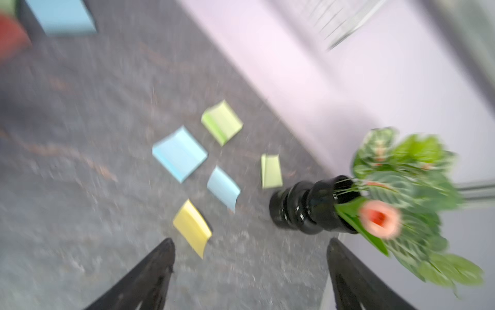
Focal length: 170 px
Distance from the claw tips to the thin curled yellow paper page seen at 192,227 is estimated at 28cm.
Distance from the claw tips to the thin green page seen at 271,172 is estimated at 38cm.
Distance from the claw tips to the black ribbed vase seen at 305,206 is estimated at 28cm.
